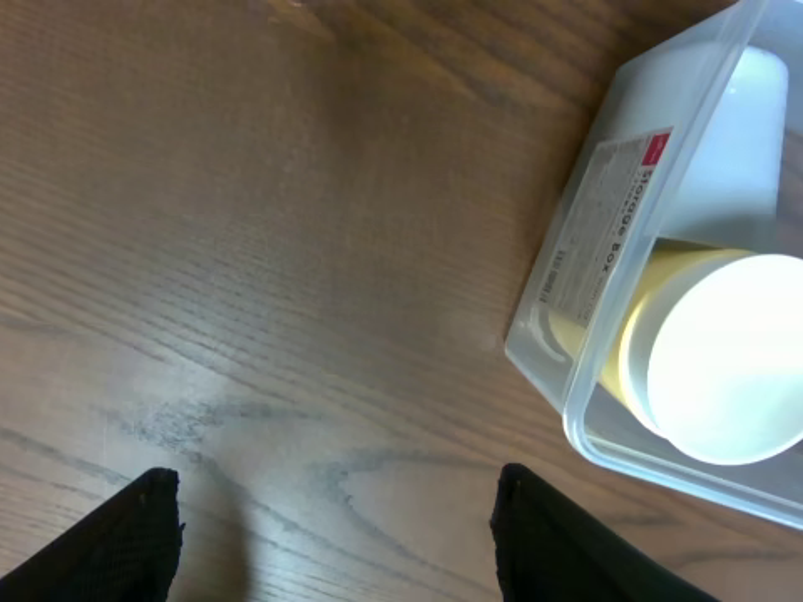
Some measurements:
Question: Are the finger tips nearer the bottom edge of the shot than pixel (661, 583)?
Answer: nope

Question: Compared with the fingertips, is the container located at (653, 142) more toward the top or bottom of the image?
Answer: top

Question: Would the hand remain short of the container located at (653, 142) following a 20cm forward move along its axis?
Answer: nope

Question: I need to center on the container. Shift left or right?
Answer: right

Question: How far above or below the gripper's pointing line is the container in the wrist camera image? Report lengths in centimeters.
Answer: up by 3.6cm

